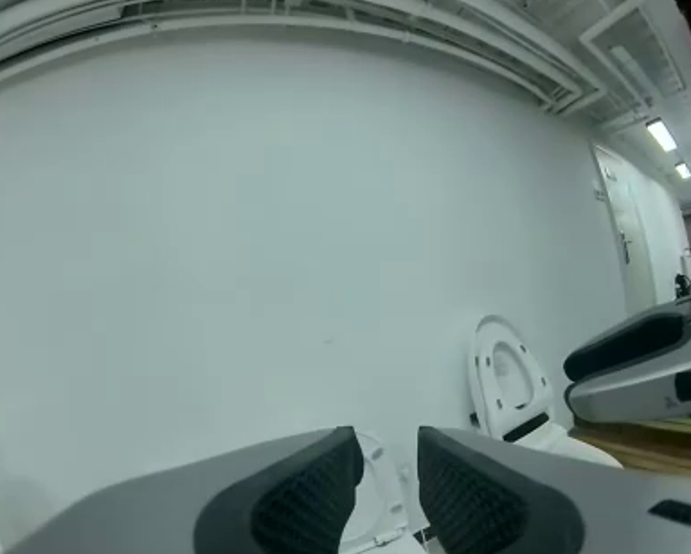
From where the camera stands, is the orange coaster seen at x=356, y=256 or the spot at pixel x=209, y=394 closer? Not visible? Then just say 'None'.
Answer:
None
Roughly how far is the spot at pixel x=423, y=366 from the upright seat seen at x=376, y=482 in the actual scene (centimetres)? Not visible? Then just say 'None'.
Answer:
Roughly 51 cm
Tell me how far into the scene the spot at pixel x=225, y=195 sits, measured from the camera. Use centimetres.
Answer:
Roughly 97 cm
